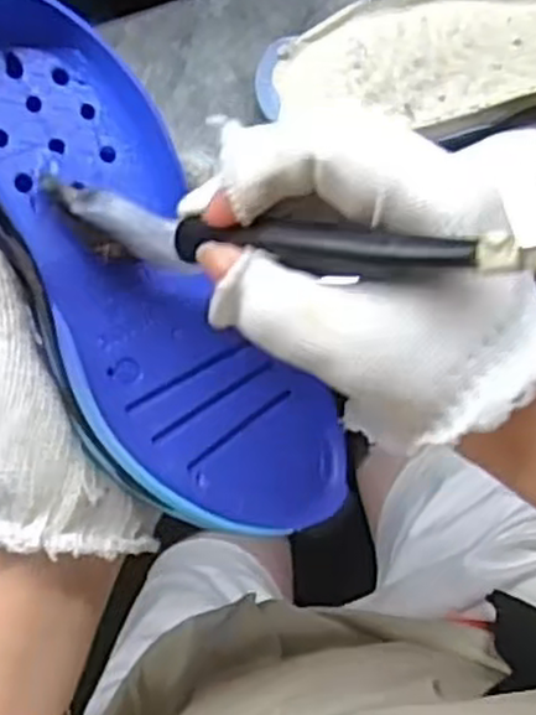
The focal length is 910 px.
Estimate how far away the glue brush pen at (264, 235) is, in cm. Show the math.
Opposite edges: (51, 196), (523, 262)
Real span parallel to the image plane ~ 14.7 cm
Apparent span = sqrt((523 - 51)**2 + (262 - 196)**2) = 477 px
Depth = focal length * real span / apparent span = 910 * 14.7 / 477 = 28.0 cm
